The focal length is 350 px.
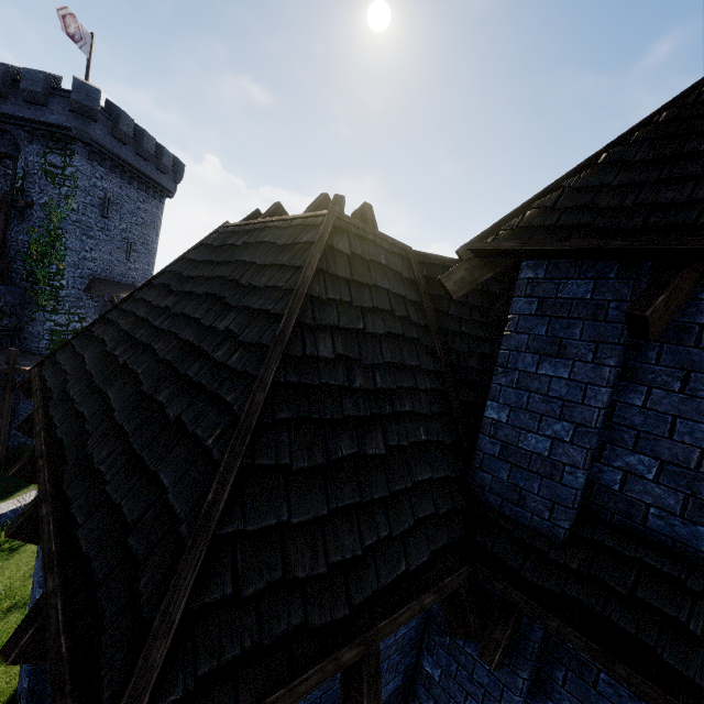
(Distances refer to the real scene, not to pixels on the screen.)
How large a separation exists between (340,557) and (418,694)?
118 inches

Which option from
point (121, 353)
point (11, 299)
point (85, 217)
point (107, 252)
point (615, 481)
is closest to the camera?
point (615, 481)

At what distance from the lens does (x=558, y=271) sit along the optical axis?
3.32 meters

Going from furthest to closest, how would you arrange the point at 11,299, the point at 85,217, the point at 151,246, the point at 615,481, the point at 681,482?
the point at 151,246 → the point at 85,217 → the point at 11,299 → the point at 615,481 → the point at 681,482

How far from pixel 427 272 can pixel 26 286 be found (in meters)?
28.8

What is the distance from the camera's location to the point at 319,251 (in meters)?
3.42

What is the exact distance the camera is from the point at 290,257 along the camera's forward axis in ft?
12.0

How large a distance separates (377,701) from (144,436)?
2529 mm

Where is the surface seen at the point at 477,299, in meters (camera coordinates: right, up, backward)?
(1.71, 0.71, -4.77)

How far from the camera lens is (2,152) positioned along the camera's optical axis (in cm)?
2262

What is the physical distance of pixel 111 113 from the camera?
2344 cm

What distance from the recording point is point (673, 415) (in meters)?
2.81

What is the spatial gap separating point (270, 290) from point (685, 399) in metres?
3.63

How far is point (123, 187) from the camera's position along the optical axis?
86.9 ft

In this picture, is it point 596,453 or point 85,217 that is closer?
point 596,453

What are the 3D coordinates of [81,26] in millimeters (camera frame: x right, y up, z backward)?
(-16722, 20128, -21797)

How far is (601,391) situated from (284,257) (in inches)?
127

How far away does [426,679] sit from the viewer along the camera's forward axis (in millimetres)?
3896

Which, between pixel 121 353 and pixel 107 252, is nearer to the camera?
pixel 121 353

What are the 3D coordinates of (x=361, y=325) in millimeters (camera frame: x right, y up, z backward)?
(93, 268, -3502)

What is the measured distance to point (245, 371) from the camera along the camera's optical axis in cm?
274

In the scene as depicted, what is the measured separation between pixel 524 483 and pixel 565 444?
21.5 inches
